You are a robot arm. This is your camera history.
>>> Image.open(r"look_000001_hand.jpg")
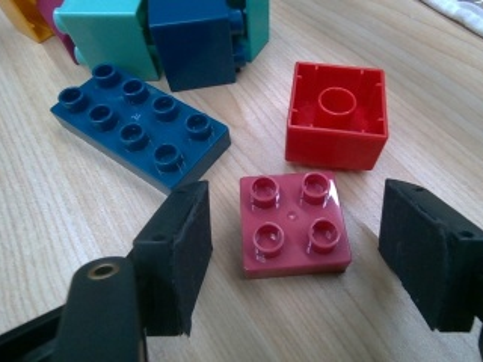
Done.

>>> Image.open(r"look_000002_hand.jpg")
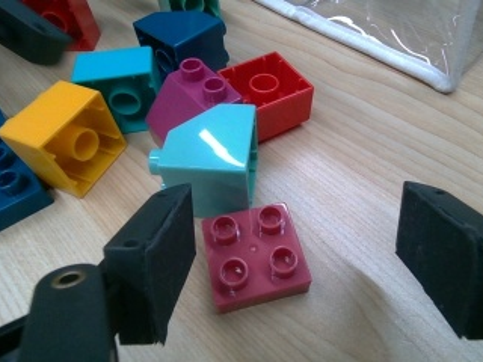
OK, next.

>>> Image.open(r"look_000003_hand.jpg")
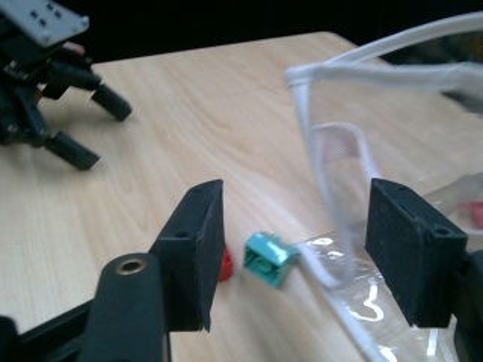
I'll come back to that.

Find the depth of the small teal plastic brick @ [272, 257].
8.9 in
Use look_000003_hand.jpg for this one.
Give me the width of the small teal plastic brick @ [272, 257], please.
1.5 in
